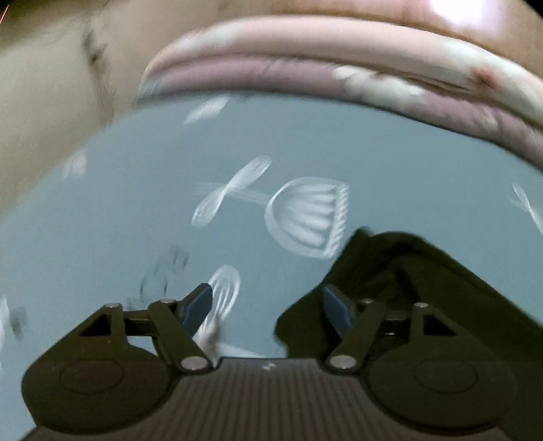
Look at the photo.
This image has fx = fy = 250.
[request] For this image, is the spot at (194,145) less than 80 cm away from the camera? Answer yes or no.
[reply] Yes.
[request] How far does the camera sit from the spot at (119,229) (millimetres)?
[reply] About 247 mm.
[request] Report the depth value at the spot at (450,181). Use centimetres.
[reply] I'd estimate 26 cm.
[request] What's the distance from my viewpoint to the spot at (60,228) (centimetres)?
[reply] The camera is 26 cm from the spot at (60,228).
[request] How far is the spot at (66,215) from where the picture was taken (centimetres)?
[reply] It's about 28 cm away.
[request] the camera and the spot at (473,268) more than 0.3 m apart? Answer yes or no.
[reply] No.
